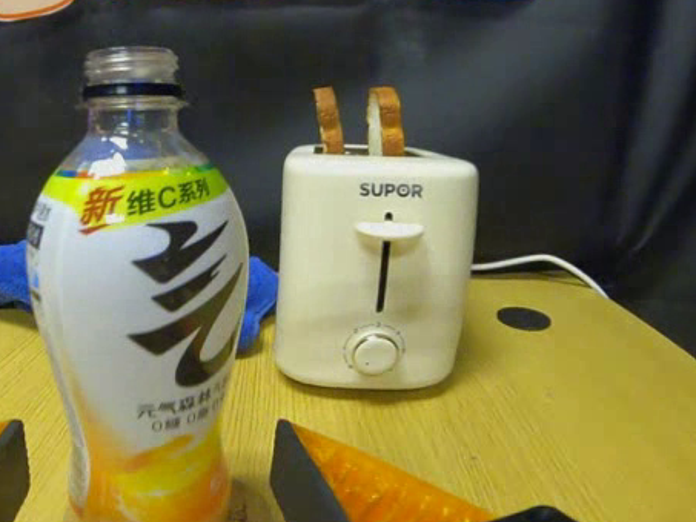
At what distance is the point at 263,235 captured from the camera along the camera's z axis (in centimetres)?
58.4

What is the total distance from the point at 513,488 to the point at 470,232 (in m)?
0.177

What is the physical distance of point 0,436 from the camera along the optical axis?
0.107 m

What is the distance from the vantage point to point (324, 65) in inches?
20.05

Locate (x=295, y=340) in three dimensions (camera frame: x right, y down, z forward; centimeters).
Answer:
(-3.3, 6.0, 32.9)

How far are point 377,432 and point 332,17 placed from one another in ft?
1.513

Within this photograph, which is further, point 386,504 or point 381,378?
point 381,378

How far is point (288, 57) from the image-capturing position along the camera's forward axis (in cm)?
50.4

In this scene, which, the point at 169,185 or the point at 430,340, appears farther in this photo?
the point at 430,340

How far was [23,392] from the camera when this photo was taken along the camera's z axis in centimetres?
28.0

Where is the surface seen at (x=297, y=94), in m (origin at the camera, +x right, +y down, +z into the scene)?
(-0.048, -0.209, 0.521)

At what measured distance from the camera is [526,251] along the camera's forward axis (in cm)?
59.9

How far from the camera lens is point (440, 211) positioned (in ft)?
0.963

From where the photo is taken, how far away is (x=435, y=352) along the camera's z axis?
33.0cm

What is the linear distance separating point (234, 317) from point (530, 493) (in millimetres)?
224

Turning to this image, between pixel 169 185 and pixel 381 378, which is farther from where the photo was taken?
pixel 381 378

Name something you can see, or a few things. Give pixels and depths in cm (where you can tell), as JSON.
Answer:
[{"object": "water bottle", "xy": [143, 306]}, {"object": "toaster", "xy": [377, 267], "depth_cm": 30.2}]

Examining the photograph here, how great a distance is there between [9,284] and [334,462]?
1.359 feet
